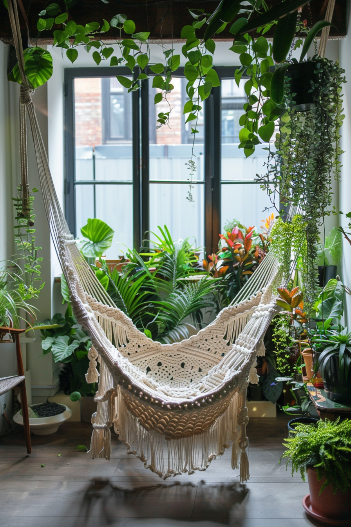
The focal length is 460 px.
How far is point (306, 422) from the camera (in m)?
1.96
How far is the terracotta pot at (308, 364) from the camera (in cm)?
204.3
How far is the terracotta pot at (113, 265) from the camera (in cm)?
289.1
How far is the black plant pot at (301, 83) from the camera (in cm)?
150.1
